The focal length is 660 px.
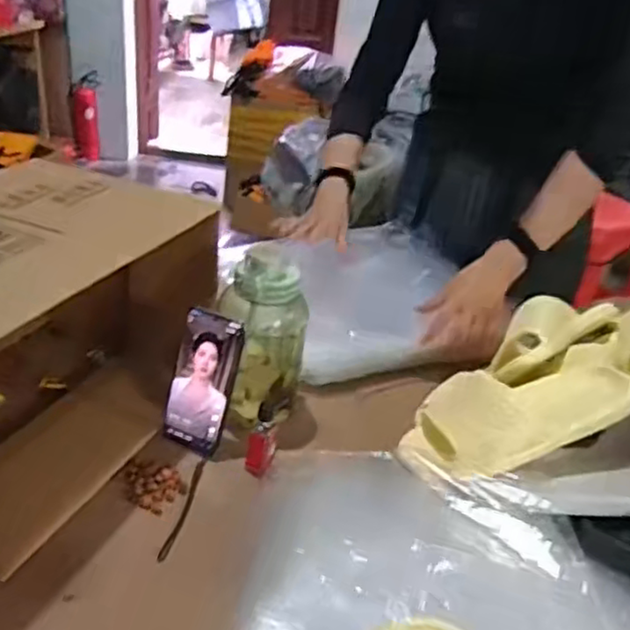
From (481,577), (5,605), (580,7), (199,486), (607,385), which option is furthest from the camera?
(580,7)

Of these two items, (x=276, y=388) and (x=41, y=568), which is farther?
(x=276, y=388)

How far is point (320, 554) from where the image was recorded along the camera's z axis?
2.077ft

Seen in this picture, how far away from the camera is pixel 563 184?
0.991 metres

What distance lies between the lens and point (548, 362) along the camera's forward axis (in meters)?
0.874

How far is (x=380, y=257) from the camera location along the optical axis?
1281mm

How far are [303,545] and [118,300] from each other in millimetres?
405

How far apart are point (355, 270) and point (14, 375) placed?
0.673 meters

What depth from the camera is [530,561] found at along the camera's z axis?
0.634 meters

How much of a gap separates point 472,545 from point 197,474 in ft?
0.956

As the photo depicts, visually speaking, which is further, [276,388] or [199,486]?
[276,388]

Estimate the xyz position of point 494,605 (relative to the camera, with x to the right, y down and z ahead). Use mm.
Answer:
(152, 254, 583)

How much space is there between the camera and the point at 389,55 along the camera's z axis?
1.286 meters

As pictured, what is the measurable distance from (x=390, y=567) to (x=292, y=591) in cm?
10.3

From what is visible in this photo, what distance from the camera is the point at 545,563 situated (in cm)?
63.6

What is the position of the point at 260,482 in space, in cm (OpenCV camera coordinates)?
(-6.2, 18.8, 72.1)

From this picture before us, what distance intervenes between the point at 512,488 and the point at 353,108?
0.830 m

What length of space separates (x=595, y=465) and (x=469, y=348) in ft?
0.766

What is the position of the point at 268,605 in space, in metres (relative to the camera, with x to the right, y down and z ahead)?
(-0.040, 0.250, 0.544)

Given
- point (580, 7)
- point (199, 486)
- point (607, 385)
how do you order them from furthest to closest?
1. point (580, 7)
2. point (607, 385)
3. point (199, 486)

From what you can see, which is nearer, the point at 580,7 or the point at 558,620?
the point at 558,620

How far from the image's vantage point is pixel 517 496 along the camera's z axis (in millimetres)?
681

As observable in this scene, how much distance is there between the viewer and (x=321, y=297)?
1.262m
